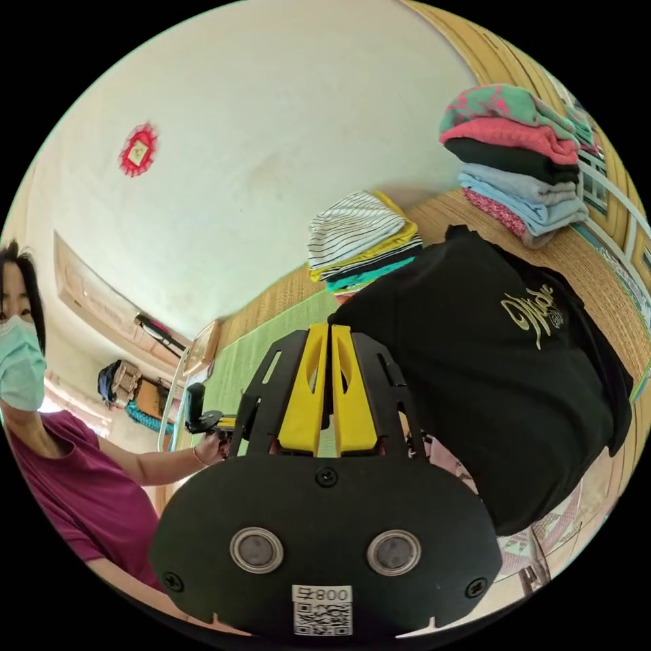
Report the depth value at the surface at (355, 160). (in cm) Roughly is fine.
About 68 cm.
Can you tell how far the surface at (291, 215) is from the camera? (in cm) Roughly is fine.
It's about 89 cm away.
So how far away from us is the surface at (264, 211) in this picture? (in cm) Roughly is fine.
That's 85 cm.
How far away does the surface at (191, 231) sit from the point where this was shot? (in cm) Roughly is fine.
Its depth is about 84 cm.
Report the depth difference of the surface at (202, 304) with respect to the surface at (351, 251). (in cm) Roughly is fine.
71 cm.
I'm checking: the surface at (279, 188) further than 50 cm from the camera? (yes/no)
Yes.
